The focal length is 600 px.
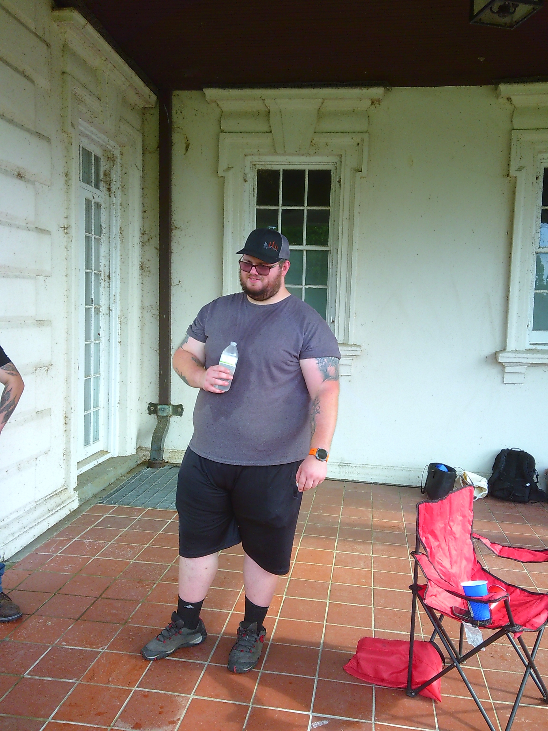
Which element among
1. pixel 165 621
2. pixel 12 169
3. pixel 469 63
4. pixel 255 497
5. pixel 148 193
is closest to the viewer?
pixel 255 497

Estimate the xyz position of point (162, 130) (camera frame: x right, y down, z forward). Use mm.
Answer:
(-1133, -2382, 6090)

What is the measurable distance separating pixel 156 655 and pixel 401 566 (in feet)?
6.28

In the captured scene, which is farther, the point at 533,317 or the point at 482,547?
the point at 533,317

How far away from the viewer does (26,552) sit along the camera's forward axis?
13.4 feet

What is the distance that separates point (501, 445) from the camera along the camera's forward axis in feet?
19.5

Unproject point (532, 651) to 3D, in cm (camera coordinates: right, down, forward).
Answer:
(109, 121, 253)

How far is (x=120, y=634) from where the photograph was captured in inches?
124

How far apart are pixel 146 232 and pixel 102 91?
150cm

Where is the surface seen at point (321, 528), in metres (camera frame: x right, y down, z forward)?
(0.38, 1.31, 4.84)

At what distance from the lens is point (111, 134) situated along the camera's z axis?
5457 millimetres

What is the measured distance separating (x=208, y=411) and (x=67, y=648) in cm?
141

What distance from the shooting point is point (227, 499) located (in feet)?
9.37

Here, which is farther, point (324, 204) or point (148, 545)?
point (324, 204)

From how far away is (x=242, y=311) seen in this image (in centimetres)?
286

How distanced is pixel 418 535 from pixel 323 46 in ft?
13.8

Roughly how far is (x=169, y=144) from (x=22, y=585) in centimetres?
437

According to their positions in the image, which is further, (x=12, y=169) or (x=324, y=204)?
(x=324, y=204)

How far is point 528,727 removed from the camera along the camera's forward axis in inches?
100

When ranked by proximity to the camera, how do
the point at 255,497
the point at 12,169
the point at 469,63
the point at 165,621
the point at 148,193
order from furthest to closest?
1. the point at 148,193
2. the point at 469,63
3. the point at 12,169
4. the point at 165,621
5. the point at 255,497

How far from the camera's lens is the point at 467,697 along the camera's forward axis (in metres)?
2.74

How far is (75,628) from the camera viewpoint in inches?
126

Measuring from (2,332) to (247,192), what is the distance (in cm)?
313
